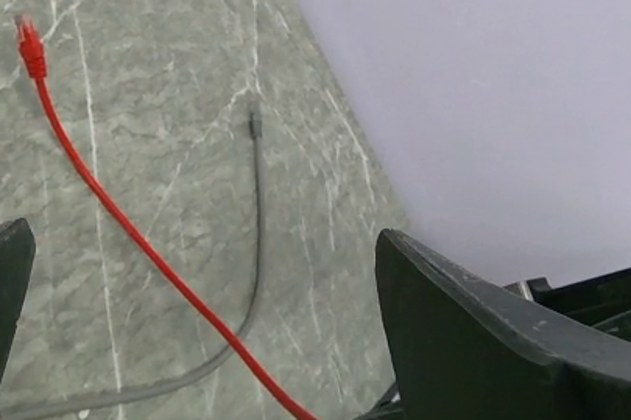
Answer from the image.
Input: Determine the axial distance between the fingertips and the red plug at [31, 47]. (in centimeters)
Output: 25.9
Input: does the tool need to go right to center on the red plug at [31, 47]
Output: no
